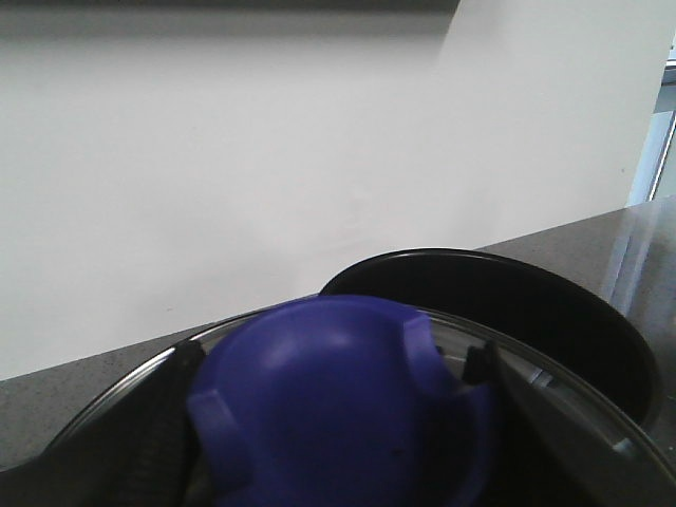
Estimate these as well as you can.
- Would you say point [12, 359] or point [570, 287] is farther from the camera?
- Point [12, 359].
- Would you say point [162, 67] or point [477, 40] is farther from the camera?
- Point [477, 40].
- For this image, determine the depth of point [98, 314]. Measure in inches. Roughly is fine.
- 18 inches.
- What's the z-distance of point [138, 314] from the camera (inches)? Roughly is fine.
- 18 inches.
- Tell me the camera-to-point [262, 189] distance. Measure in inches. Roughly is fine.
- 19 inches.
